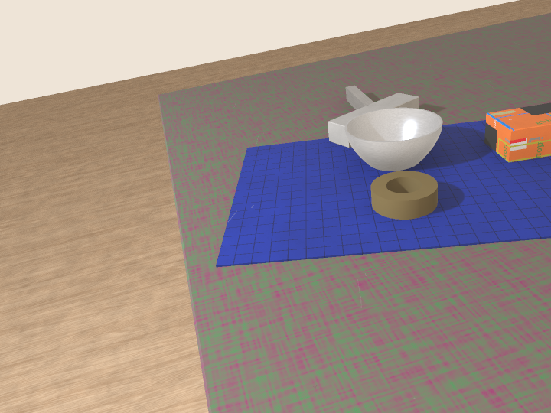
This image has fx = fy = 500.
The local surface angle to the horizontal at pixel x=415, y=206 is 90 deg.
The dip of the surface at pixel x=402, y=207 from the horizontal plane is 90 deg.
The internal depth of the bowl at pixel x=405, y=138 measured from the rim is 34 millimetres.
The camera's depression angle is 29 deg.
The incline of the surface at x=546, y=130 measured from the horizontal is 90 deg.
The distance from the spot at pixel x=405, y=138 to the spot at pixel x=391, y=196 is 154 millimetres.
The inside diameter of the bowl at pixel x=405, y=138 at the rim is 98 millimetres.
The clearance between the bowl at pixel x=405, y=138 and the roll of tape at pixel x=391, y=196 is 23 millimetres.
